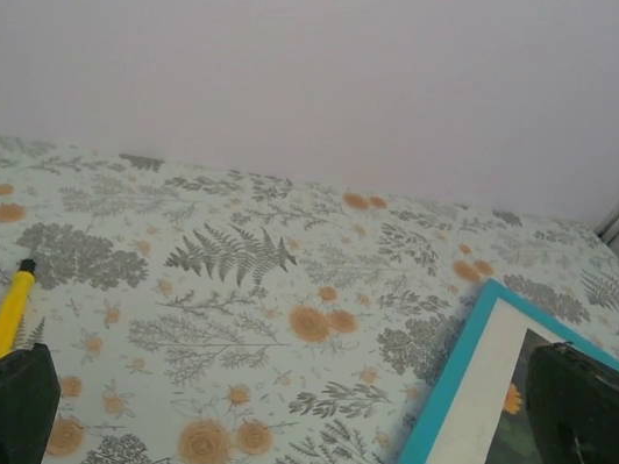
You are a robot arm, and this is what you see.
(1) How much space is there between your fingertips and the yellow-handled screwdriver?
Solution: around 396 millimeters
